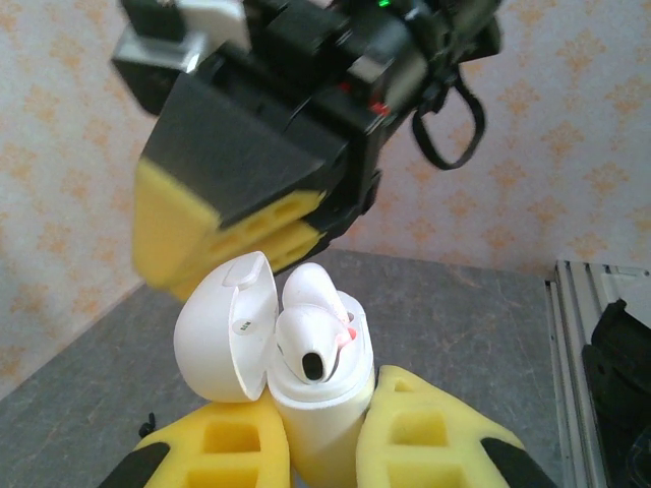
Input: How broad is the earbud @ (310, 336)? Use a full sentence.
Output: The width across the earbud @ (310, 336) works out to 12 millimeters.
